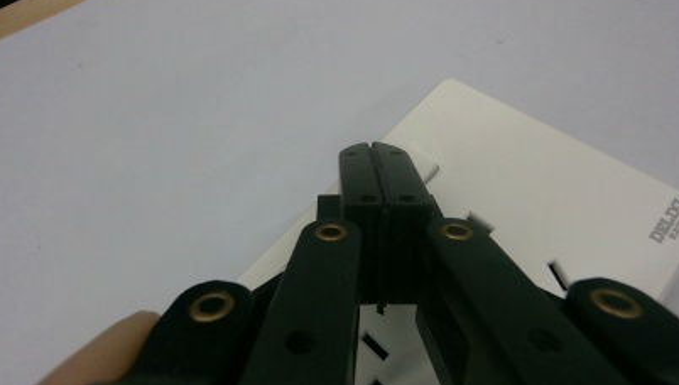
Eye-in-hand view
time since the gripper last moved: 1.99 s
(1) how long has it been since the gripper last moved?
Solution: 1.99 s
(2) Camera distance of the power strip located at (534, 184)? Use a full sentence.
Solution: The range from the camera to the power strip located at (534, 184) is 11 centimetres.
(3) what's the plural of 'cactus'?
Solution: cacti or cactuses
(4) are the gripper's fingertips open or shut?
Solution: shut, pressed together
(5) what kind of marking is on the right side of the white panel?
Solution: it has grey printed lettering that's partly cut off by the edge of the photo.
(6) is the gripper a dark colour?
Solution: yes, the gripper is black.
